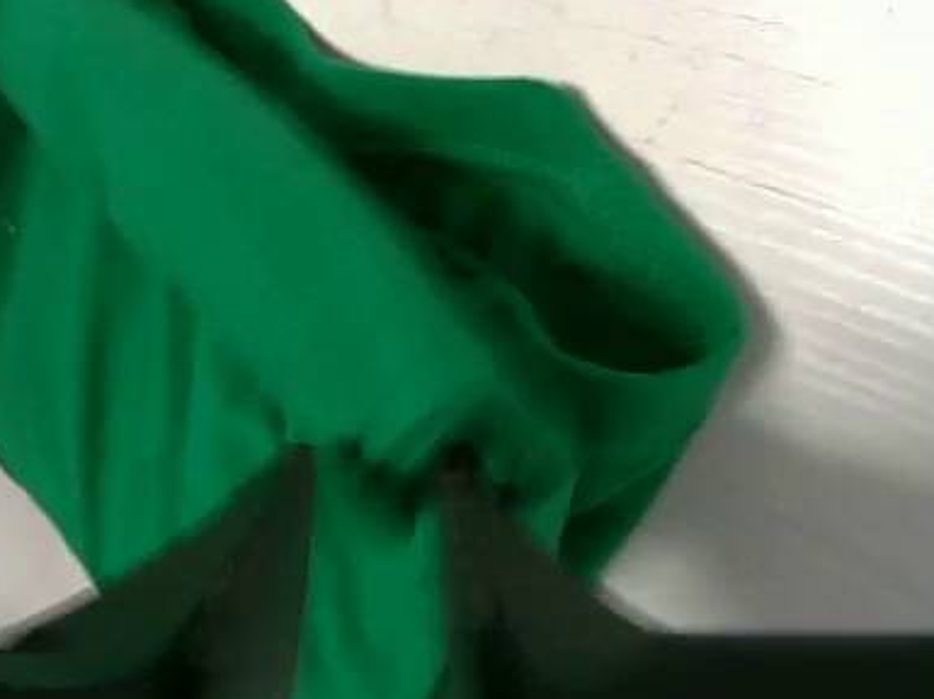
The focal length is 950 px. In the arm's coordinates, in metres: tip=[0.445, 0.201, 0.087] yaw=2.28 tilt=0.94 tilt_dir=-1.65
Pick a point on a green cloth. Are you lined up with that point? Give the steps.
Green cloth: pixel (217, 243)
Going straight down, the gripper lands at: (479, 423)
Error right in the picture ≈ -0.067 m
Error up in the picture ≈ 0.025 m
Picture right, in the arm's axes = (cos(yaw), sin(yaw)) = (cos(2.28), sin(2.28)) = (-0.651, 0.759)
Picture up, in the arm's axes = (-sin(yaw), cos(yaw)) = (-0.759, -0.651)
Move = error right · picture right + error up · picture up = -0.067 · (-0.651, 0.759) + 0.025 · (-0.759, -0.651) = (0.025, -0.067) m
Goal = tip + move = (0.445, 0.201) + (0.025, -0.067) = (0.470, 0.134) m
Length of the move = √(0.025² + (-0.067)²) = 0.072 m
Lined up (within 0.02 m)? 0.072 ≥ 0.02, so no
